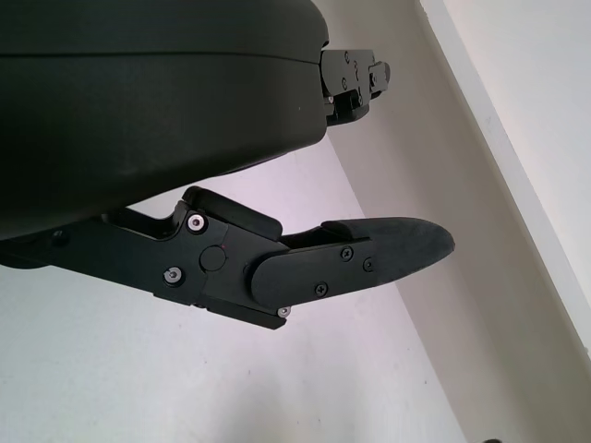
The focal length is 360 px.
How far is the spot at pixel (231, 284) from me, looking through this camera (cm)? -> Estimated at 8.2 cm.
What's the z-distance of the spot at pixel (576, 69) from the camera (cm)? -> That's 38.0 cm.
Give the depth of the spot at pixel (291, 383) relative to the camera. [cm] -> Estimated at 23.8 cm.
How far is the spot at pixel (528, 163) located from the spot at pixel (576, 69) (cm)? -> Approximately 10.5 cm.
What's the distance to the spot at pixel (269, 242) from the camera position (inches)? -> The depth is 3.3 in.
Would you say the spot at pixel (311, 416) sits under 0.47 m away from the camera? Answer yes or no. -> yes
